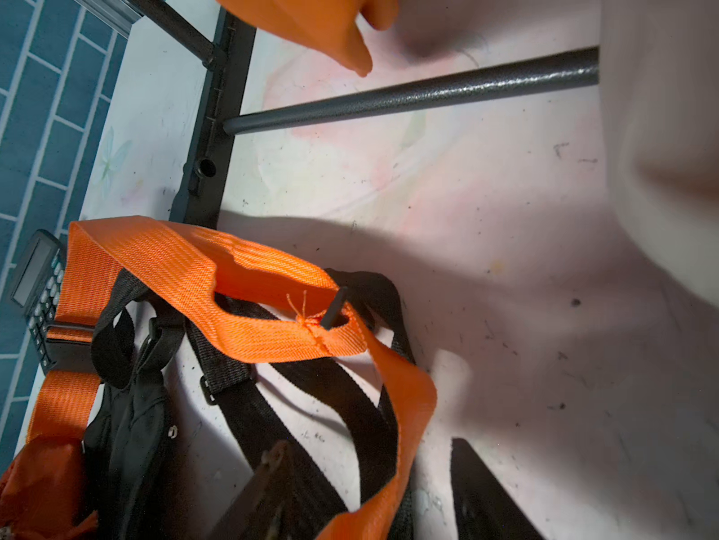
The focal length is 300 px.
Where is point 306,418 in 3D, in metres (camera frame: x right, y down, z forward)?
(-0.031, 0.080, 0.174)

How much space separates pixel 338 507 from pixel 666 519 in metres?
0.124

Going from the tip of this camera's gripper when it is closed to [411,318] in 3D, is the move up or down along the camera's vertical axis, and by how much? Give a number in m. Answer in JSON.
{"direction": "up", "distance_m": 0.031}

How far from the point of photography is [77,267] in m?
0.247

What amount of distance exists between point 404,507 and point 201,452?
0.164 m

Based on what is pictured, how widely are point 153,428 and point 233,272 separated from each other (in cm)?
13.4

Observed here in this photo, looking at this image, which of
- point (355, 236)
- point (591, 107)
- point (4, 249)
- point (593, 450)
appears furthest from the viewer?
point (4, 249)

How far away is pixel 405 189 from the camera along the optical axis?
0.170 metres

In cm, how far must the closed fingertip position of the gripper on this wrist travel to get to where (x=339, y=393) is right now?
6.0

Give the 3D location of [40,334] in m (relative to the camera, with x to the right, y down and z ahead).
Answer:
(-0.404, 0.076, 0.385)

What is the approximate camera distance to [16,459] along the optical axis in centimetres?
23.4

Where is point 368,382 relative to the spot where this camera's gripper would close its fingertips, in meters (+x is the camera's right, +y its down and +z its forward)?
(0.003, 0.001, 0.063)

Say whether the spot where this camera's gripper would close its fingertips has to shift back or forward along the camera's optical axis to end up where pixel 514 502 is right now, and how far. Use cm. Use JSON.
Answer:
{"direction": "back", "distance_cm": 2.8}

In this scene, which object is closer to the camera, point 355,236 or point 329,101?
point 355,236

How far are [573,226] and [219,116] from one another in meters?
0.270

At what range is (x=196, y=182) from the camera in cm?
25.4

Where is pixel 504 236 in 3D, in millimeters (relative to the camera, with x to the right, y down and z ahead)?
(66, -14, 137)

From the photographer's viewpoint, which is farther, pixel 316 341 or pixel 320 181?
pixel 320 181

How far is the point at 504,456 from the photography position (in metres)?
0.120

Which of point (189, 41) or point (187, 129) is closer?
point (189, 41)

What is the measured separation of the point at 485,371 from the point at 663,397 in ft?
0.185

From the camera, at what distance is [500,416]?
0.405 feet

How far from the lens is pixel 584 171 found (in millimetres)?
125

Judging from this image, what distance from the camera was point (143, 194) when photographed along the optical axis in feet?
1.164

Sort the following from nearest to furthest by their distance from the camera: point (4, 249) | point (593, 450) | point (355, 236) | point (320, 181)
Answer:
1. point (593, 450)
2. point (355, 236)
3. point (320, 181)
4. point (4, 249)

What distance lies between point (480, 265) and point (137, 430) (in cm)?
26.1

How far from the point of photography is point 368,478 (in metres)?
0.131
